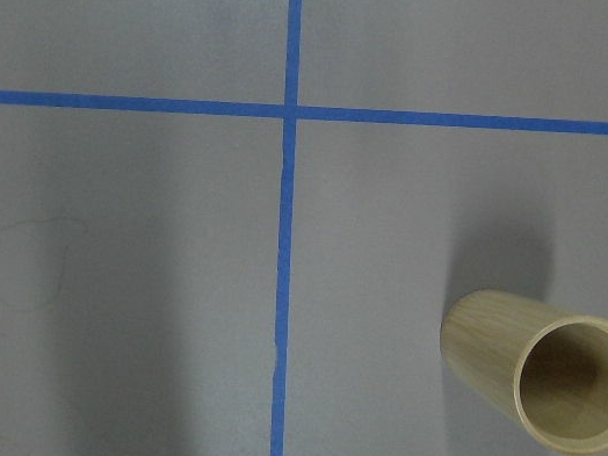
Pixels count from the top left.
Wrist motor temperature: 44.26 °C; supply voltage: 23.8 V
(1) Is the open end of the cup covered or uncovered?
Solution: Uncovered
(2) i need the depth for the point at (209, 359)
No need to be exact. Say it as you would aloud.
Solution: Forty-one centimetres.
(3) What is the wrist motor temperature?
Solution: 44.26 °C
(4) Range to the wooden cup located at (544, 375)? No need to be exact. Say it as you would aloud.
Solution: Forty centimetres.
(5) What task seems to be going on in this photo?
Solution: No action is clearly under way, but the robot may be about to pick up or move the cup.
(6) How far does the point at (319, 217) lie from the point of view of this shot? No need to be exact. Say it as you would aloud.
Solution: Forty-two centimetres.
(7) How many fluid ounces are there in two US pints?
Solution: There are 32 US fluid ounces in two US pints.
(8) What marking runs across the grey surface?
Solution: Crossing blue lines
